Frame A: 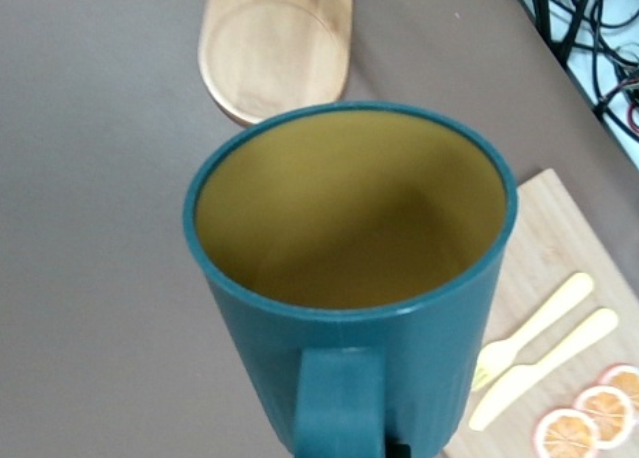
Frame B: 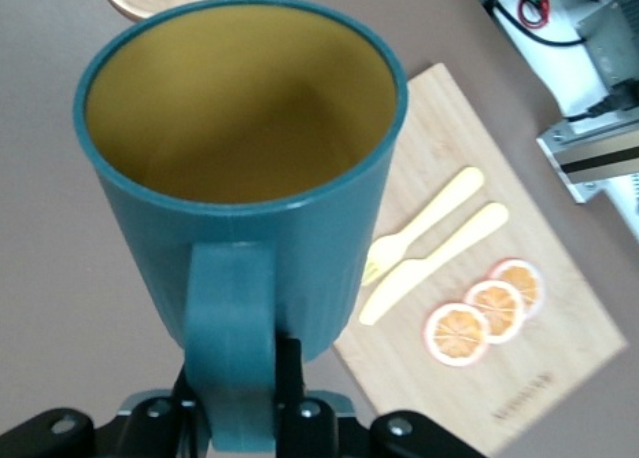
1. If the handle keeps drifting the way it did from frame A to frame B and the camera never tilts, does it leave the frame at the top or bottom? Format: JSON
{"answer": "top"}
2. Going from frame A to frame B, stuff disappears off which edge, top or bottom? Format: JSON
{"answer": "top"}
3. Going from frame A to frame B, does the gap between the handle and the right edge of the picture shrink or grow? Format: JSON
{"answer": "grow"}
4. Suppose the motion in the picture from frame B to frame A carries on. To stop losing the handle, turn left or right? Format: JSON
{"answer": "right"}
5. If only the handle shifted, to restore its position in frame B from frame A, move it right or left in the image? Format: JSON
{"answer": "left"}
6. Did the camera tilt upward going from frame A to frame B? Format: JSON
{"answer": "no"}
